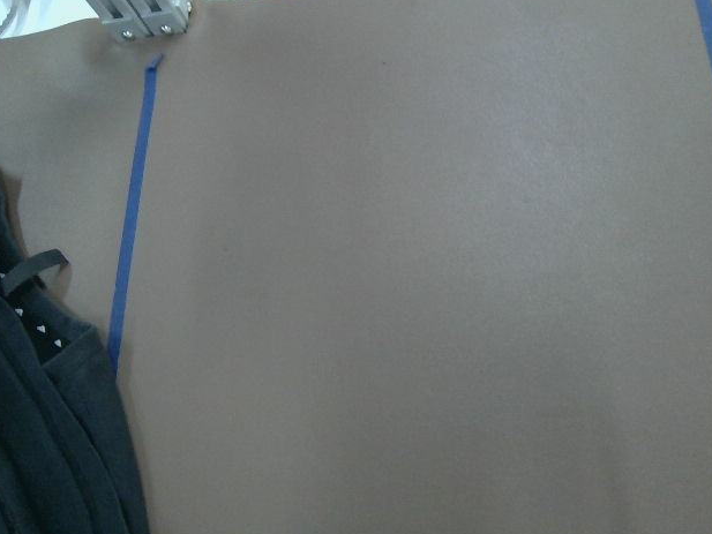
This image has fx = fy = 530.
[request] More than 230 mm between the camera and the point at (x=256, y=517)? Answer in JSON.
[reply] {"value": true}
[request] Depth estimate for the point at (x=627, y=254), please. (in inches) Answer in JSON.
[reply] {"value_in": 12.2}
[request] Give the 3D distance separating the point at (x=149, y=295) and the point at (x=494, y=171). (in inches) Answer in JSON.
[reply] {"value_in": 9.5}
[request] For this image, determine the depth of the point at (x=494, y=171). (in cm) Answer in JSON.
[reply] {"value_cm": 34.3}
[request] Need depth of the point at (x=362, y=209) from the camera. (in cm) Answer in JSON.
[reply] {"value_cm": 35.0}
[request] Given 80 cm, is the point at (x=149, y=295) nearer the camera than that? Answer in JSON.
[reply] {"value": true}
